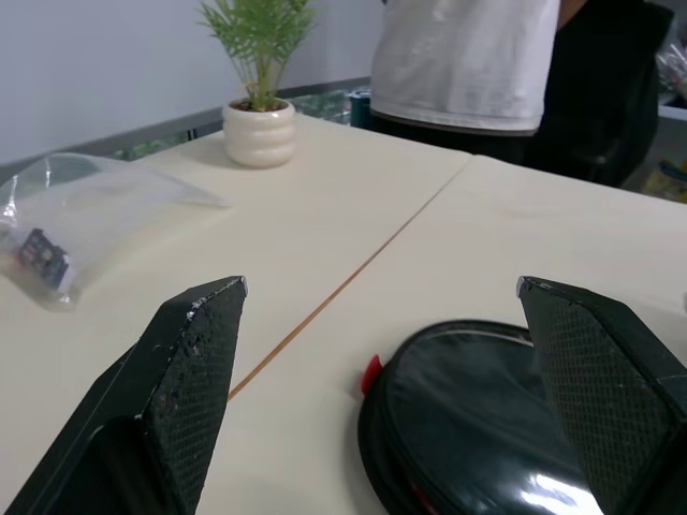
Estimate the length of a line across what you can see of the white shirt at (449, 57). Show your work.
Real size: about 35.0 cm
Opposite edges: (376, 51), (549, 67)
Size in the image = sqrt((549 - 376)^2 + (67 - 51)^2) = 174 px
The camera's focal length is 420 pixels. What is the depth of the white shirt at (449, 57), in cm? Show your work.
Depth = focal length * real size / size in the image = 420 * 35.0 / 174 = 84.5 cm
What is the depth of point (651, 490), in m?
0.061
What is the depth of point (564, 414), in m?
0.083
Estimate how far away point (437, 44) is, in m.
0.833
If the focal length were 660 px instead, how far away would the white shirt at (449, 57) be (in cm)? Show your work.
Depth = focal length * real size / size in the image = 660 * 35.0 / 174 = 132.8 cm
